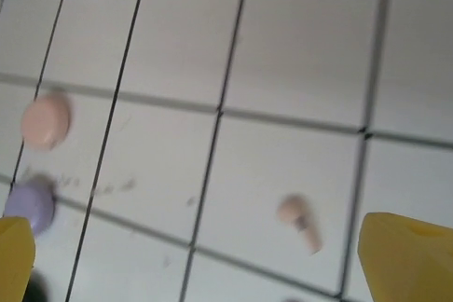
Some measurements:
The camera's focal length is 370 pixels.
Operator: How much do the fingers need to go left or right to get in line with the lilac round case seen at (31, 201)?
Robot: Left by 138mm
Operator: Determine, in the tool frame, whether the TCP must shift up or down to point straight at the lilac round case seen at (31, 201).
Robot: Down
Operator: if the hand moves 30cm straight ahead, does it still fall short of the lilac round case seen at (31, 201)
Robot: No
